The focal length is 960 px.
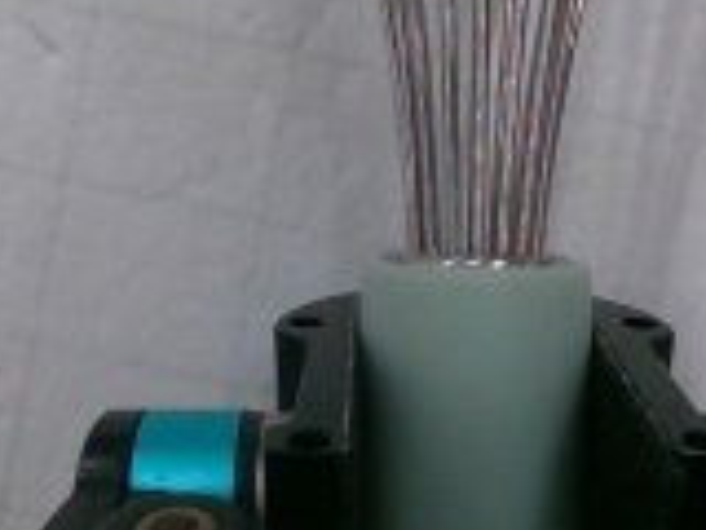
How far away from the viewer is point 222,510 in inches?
2.66

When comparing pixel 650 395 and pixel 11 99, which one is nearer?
pixel 650 395

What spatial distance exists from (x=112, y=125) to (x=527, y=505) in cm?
6.6

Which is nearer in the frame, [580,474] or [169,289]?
[580,474]

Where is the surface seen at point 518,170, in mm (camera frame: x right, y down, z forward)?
(16, -9, 94)

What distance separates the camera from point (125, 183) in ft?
0.372

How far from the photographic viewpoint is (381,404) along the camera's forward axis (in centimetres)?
8.1

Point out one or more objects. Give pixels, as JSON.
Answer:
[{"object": "wires", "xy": [496, 19]}]

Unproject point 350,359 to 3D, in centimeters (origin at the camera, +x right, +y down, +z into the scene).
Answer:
(0.0, 0.8, 8.1)

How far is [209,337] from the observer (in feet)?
0.370

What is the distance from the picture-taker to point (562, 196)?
0.112m

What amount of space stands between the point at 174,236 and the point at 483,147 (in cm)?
4.0

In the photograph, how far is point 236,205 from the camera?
113 mm

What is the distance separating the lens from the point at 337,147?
0.370 feet

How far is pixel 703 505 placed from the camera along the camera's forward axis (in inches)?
2.64

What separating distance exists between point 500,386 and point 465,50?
0.119ft

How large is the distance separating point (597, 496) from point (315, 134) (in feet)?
0.177
